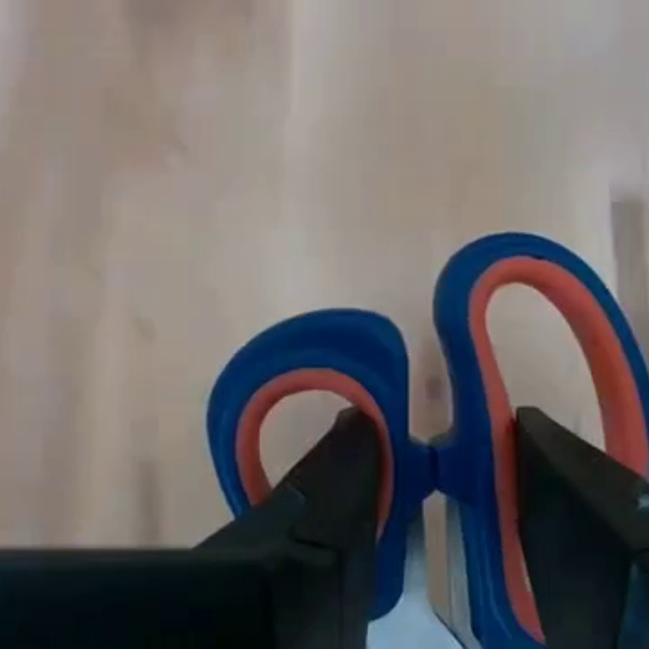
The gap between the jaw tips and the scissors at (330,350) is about 2.7cm.
